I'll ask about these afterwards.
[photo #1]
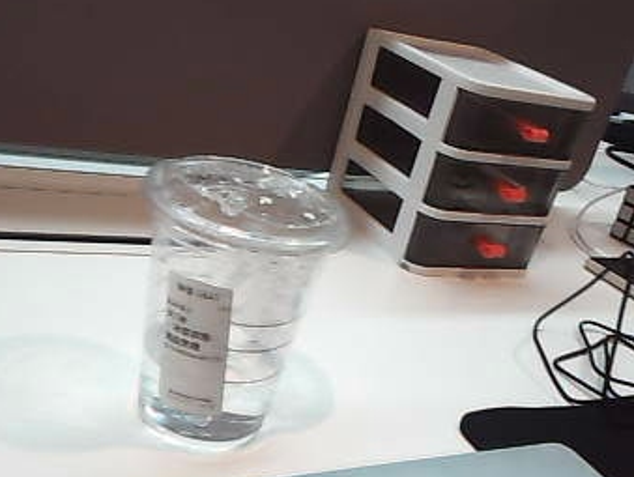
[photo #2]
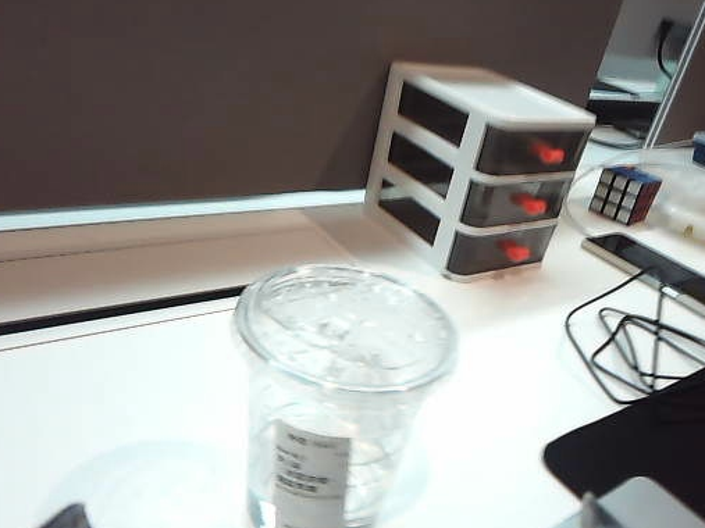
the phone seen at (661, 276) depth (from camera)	64.3 cm
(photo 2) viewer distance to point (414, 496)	34.2 cm
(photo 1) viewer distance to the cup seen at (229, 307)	36.3 cm
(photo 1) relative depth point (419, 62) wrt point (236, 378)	30.2 cm
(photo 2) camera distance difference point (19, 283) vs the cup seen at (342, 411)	21.5 cm
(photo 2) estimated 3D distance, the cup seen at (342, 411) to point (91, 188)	37.4 cm
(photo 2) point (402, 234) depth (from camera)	62.2 cm
